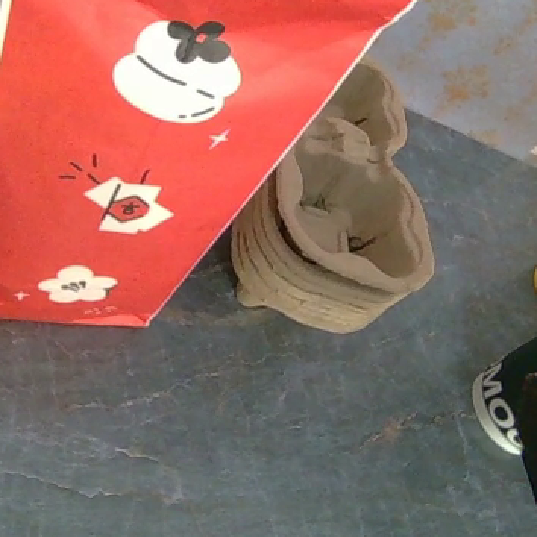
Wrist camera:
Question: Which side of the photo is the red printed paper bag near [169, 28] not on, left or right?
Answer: right

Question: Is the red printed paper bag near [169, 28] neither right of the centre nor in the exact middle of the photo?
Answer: yes

